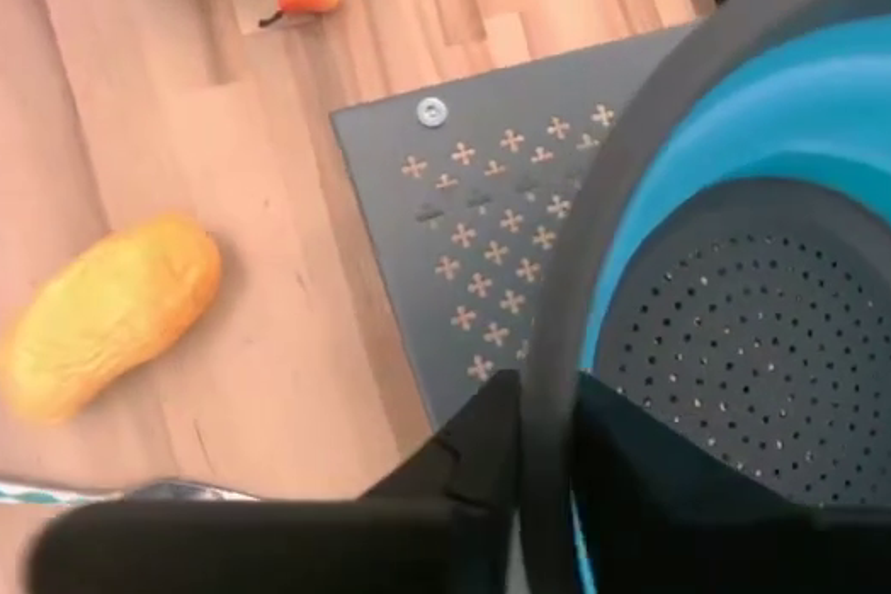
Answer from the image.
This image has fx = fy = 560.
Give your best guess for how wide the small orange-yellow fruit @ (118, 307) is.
5.4 cm
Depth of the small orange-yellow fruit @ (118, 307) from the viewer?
25.2 cm
